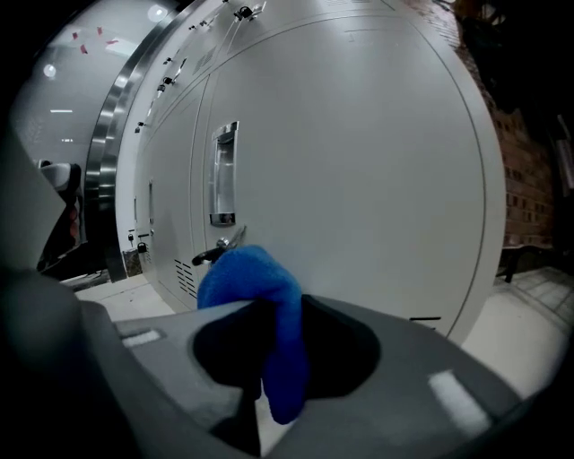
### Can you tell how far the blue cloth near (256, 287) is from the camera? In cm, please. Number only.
9

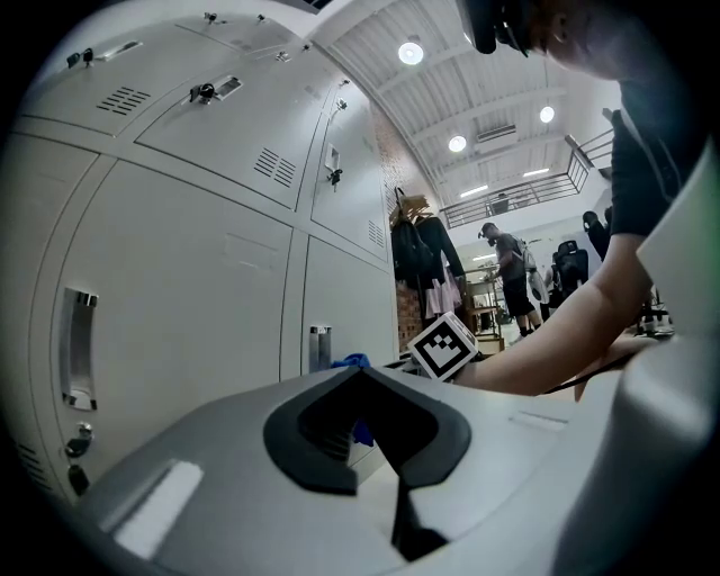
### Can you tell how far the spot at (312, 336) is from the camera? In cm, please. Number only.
24

